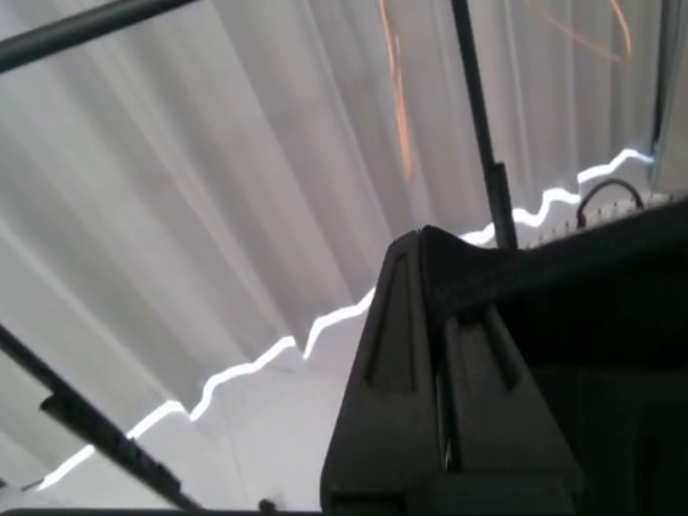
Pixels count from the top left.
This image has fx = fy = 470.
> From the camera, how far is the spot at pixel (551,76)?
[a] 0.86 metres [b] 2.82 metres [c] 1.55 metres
[c] 1.55 metres
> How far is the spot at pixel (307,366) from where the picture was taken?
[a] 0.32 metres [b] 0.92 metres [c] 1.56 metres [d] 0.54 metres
[c] 1.56 metres
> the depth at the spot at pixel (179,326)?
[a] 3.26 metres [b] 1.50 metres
[b] 1.50 metres
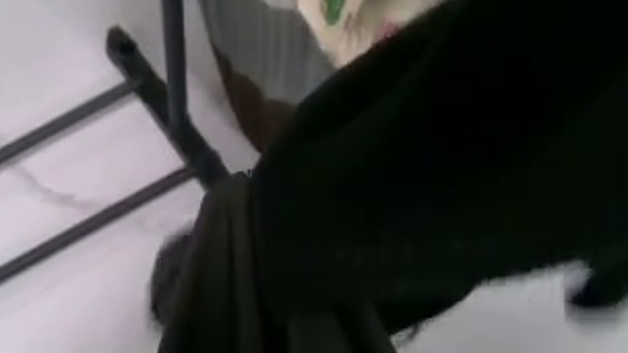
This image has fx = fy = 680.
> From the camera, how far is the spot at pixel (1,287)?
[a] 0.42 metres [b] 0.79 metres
[b] 0.79 metres
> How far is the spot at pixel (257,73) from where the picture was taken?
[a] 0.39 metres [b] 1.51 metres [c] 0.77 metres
[c] 0.77 metres
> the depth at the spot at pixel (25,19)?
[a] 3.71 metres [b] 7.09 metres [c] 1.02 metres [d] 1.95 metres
[c] 1.02 metres
